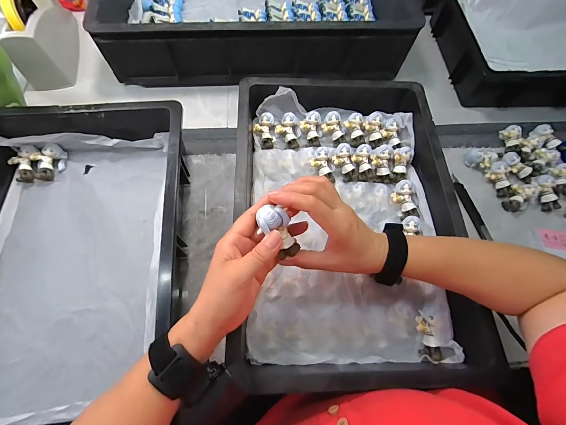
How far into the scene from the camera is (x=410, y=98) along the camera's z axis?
46.6 cm

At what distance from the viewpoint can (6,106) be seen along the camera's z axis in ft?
1.333

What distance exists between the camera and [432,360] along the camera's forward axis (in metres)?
0.339

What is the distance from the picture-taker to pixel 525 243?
1.454 feet

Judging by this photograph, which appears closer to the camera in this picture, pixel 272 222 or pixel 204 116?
pixel 272 222

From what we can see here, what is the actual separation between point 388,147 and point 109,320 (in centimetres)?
49.1

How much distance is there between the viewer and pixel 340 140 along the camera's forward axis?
487 mm

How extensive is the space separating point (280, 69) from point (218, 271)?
0.445 meters

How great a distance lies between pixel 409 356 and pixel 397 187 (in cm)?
24.5

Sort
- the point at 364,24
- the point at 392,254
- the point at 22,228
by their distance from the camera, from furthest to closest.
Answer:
the point at 364,24
the point at 22,228
the point at 392,254

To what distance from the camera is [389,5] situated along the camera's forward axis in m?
0.581

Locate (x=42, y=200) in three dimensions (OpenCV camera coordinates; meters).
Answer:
(-0.381, -0.019, 0.434)

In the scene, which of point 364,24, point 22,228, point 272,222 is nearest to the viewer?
point 272,222

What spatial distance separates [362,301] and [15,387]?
1.516 ft

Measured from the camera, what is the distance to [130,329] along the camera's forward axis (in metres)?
0.371

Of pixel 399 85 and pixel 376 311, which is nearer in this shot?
pixel 376 311

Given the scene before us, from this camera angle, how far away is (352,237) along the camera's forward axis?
0.283 meters

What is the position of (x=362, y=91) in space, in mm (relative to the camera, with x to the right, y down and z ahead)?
(150, -227, 514)

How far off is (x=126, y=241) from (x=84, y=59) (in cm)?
41.9

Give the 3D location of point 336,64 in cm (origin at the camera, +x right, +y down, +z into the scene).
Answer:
(10.7, -29.5, 54.8)

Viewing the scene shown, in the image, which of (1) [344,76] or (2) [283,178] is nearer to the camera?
(2) [283,178]

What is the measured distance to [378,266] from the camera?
302 mm

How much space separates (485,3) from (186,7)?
0.654 metres
